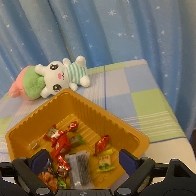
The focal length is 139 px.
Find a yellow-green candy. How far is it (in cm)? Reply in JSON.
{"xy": [105, 161], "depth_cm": 24.4}
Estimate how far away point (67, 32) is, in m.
0.525
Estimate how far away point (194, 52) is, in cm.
43.7
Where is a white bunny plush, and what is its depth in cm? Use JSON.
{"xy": [54, 79], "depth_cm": 44.8}
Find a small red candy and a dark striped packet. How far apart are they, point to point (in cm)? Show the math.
Small red candy: at (102, 144), depth ≈ 26.3 cm
Dark striped packet: at (81, 168), depth ≈ 23.9 cm
Offset across the image ≈ 5.7 cm
Depth offset = 26.3 − 23.9 = 2.4 cm
Straight-line distance = √(offset across the image² + depth offset²) = √(5.7² + 2.4²) = 6.2 cm
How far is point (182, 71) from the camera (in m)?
0.582
